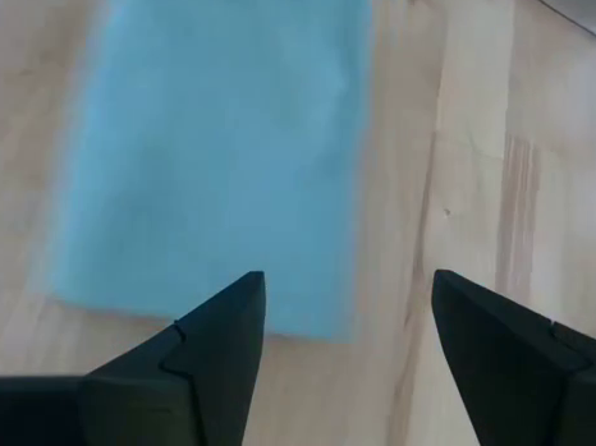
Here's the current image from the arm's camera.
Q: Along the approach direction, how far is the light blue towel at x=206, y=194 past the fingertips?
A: 6cm
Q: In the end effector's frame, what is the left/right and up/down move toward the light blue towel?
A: left by 5cm, up by 1cm
